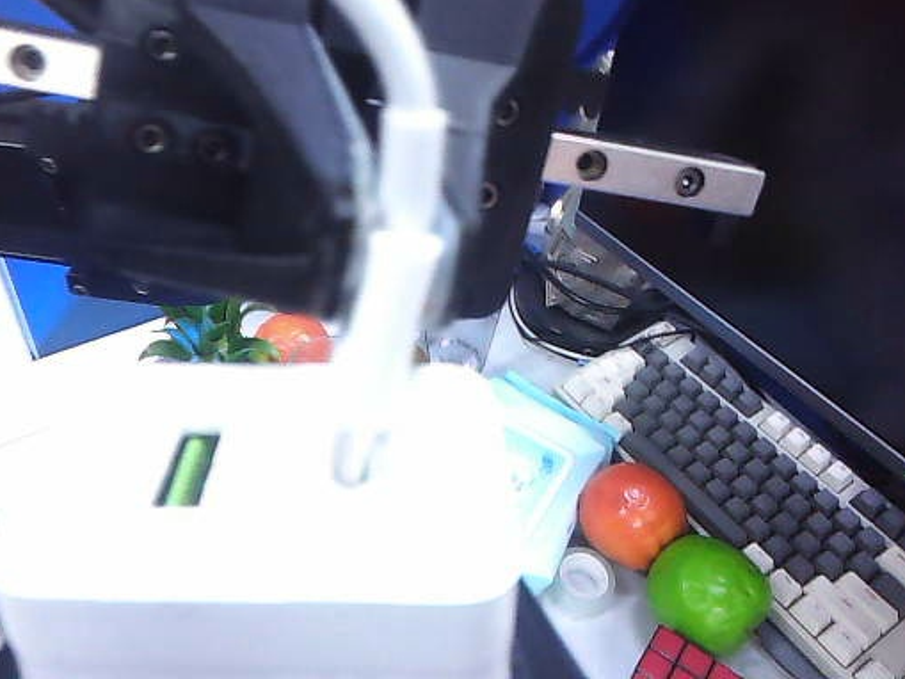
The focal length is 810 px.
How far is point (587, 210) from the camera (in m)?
0.672
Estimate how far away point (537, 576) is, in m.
0.586
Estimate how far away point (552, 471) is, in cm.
64.9
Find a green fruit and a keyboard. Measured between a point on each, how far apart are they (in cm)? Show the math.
Green fruit: pixel (708, 591), depth: about 54.7 cm
Keyboard: pixel (843, 555), depth: about 59.6 cm
Offset across the image: about 12.0 cm
Depth offset = 59.6 - 54.7 = 4.9 cm
Total distance = sqrt(offset across the image^2 + depth offset^2) = sqrt(12.0^2 + 4.9^2) = 13.0 cm
